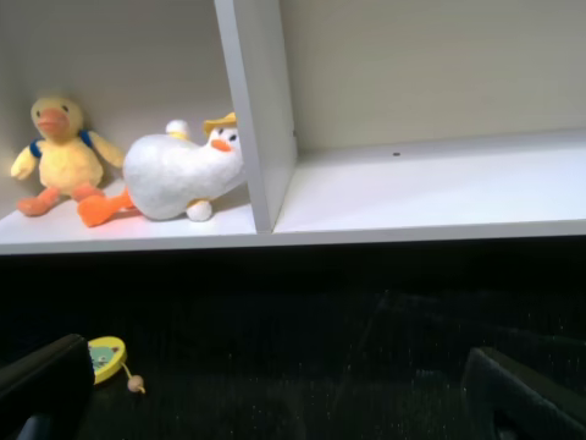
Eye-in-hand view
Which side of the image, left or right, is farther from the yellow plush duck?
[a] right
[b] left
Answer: a
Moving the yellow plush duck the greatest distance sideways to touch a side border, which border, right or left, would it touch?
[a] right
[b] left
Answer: a
